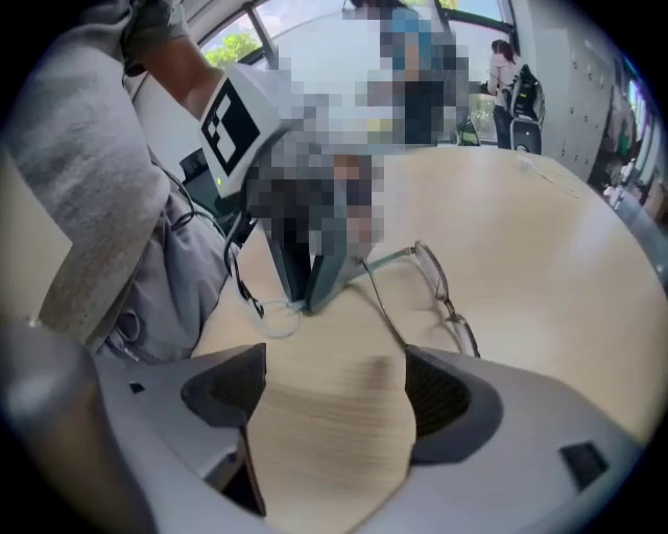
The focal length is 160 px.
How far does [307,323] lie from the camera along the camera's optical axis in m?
0.157

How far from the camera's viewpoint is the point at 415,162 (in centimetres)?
29.7

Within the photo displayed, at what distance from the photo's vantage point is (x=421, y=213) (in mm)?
198

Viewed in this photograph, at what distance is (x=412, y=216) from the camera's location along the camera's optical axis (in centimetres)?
19.9

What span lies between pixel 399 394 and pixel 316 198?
162mm

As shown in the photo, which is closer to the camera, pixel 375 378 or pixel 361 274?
pixel 375 378

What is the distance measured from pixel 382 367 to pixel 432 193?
0.256 m

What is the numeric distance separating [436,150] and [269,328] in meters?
0.534

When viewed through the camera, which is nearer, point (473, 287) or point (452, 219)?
point (473, 287)

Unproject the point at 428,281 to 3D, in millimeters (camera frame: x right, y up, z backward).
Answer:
(94, -12, -141)

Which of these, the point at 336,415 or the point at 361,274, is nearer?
the point at 336,415

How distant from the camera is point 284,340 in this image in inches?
6.02

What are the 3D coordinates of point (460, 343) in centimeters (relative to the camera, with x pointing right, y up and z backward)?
(10.2, -5.9, -9.8)

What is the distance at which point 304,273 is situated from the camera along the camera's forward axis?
160 millimetres

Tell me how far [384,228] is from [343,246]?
103 millimetres

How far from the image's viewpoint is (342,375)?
4.56 inches

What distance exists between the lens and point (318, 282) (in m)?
0.138
